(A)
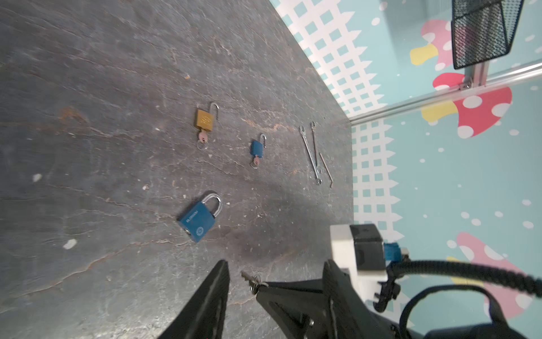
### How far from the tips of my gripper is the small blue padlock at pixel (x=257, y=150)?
27.9 cm

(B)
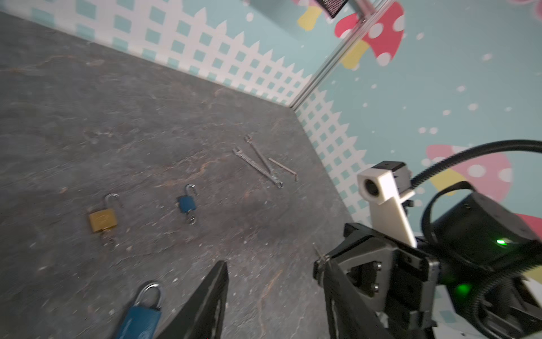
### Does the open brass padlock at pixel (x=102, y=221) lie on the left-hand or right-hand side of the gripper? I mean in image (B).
left

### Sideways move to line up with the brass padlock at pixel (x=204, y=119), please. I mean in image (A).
10.1 cm left

